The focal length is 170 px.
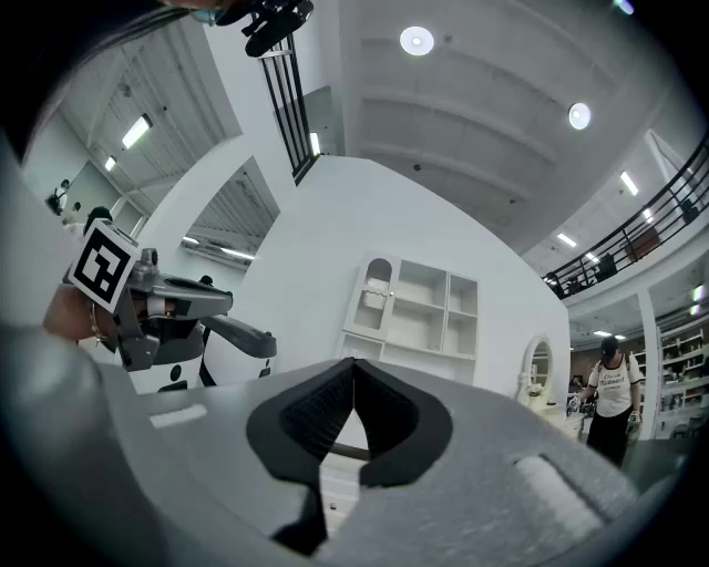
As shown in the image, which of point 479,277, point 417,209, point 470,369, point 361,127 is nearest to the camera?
point 470,369

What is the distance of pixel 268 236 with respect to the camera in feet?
5.561

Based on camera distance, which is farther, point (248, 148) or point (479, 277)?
point (479, 277)

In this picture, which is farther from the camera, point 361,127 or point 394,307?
point 361,127

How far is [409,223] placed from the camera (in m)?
1.678

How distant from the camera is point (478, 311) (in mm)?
1076

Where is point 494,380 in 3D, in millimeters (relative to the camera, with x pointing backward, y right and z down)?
(-1043, 1196, 868)

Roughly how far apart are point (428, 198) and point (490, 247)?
3.029 ft

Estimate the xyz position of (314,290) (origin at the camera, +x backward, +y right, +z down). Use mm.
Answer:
(-1423, -347, 105)

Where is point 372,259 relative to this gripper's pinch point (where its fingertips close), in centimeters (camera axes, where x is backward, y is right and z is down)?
(-113.6, 14.7, -19.5)

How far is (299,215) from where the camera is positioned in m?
1.783

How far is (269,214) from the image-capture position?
192.1 centimetres

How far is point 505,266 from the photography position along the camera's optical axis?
1458 mm

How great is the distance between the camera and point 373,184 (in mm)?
1948

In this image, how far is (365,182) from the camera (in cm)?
196.8

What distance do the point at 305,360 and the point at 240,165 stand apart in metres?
1.679

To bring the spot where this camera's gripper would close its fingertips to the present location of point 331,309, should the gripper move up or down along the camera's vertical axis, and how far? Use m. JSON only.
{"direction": "down", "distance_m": 0.201}

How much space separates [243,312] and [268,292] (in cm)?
31.4

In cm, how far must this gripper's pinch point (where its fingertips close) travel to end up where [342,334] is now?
99.4

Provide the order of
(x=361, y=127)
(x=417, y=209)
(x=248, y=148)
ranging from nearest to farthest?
1. (x=248, y=148)
2. (x=417, y=209)
3. (x=361, y=127)

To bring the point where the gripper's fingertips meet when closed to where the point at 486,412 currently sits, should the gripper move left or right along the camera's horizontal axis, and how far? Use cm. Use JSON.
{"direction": "right", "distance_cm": 5.8}

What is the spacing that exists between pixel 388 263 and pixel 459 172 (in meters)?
4.170

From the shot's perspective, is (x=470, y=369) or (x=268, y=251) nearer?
(x=470, y=369)

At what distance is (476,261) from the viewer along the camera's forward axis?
1483mm

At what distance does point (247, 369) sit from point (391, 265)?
1121 mm

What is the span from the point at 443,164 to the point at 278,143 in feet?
13.003

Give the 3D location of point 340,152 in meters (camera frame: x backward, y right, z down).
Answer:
(-3.221, -0.300, -2.831)
